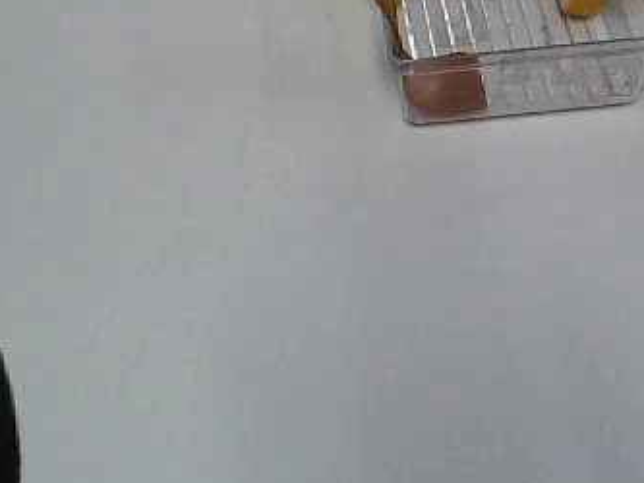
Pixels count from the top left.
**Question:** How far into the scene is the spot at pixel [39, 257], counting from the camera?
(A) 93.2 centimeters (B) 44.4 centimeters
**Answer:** (B) 44.4 centimeters

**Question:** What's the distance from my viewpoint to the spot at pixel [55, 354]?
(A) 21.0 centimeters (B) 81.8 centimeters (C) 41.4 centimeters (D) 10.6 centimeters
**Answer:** (C) 41.4 centimeters

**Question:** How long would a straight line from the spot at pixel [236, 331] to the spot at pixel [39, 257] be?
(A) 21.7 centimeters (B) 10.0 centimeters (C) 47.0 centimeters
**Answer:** (B) 10.0 centimeters

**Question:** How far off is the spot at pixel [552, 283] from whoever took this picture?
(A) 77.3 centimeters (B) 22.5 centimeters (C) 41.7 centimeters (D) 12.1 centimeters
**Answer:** (C) 41.7 centimeters

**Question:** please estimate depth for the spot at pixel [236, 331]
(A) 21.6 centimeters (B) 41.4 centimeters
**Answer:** (B) 41.4 centimeters

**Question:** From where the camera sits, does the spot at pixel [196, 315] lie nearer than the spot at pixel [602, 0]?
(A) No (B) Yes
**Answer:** (B) Yes

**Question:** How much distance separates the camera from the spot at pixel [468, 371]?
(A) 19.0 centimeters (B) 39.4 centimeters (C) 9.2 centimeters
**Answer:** (B) 39.4 centimeters

